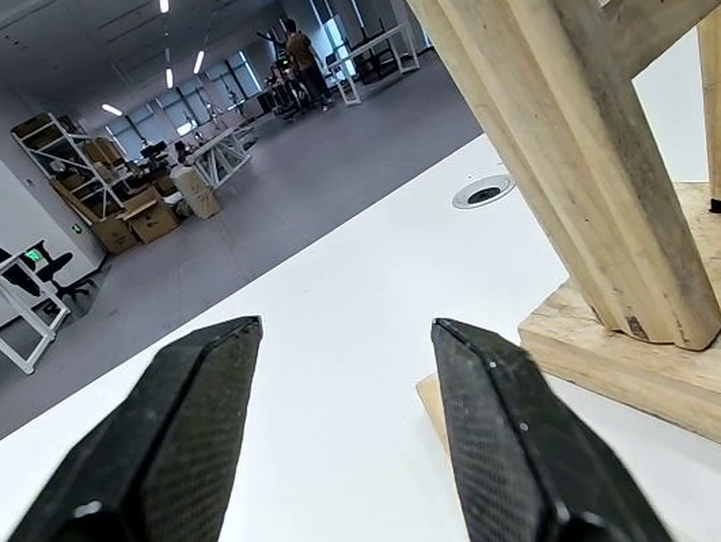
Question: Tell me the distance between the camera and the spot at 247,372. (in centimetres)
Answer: 9.1 cm

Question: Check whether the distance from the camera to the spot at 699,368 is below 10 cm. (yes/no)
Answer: no

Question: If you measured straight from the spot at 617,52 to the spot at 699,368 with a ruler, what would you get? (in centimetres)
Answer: 10.9 cm

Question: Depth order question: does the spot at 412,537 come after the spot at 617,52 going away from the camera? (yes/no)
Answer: yes

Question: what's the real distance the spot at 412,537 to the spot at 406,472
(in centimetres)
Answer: 3.0 cm

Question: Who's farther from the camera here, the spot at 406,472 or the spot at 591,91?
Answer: the spot at 406,472

